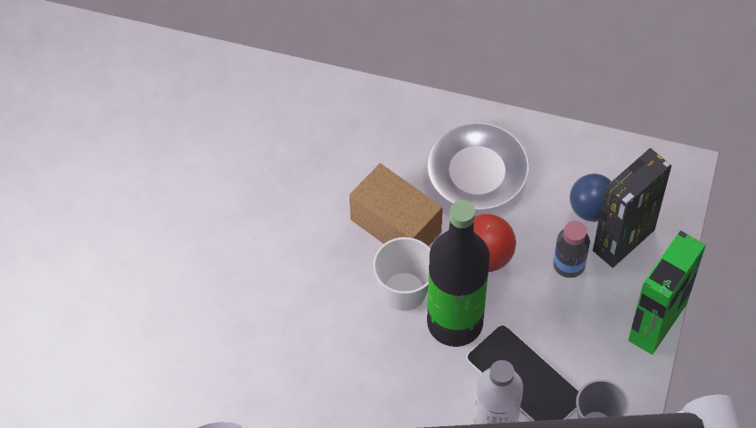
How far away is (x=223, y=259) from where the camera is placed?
2.441 meters

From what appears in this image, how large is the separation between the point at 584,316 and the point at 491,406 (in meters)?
0.249

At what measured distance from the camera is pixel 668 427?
178.4 centimetres

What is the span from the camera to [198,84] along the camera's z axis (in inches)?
101.76

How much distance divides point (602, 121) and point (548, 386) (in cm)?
129.6

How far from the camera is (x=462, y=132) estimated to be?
2524 millimetres

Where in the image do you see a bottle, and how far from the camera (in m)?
(571, 250), 2.362 m

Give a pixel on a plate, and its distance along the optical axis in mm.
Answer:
(477,165), 2508 mm

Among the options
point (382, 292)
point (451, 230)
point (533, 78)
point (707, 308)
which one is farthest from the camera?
point (533, 78)

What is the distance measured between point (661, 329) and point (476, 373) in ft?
0.820

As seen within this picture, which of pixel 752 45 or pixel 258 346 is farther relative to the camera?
pixel 752 45

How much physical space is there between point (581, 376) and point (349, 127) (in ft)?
1.646

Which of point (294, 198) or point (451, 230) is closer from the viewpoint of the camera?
point (451, 230)

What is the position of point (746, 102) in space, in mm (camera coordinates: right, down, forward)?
(741, -225, 3562)

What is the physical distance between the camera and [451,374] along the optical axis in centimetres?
235.2

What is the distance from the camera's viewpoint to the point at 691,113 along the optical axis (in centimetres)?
355.0

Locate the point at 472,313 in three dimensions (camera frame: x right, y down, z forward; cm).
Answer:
(12.2, 12.9, 229.6)

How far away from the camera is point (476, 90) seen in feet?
11.750

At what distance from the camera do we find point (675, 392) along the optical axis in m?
3.250
